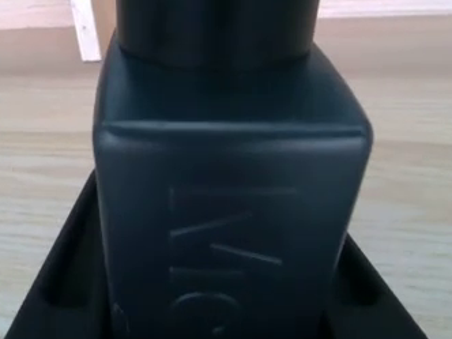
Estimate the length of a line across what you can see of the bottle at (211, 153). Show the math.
True span ≈ 3.6 cm
Opposite edges: (94, 153), (369, 153)
Apparent span = 369 − 94 = 275 px
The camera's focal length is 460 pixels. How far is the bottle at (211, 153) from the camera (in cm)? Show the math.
Depth = focal length × true span / apparent span = 460 × 3.6 / 275 = 6.0 cm
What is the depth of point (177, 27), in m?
0.065
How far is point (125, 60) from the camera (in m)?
0.071
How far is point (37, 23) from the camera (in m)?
0.456
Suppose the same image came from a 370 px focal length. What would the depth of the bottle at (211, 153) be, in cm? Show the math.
Depth = focal length × true span / apparent span = 370 × 3.6 / 275 = 4.8 cm
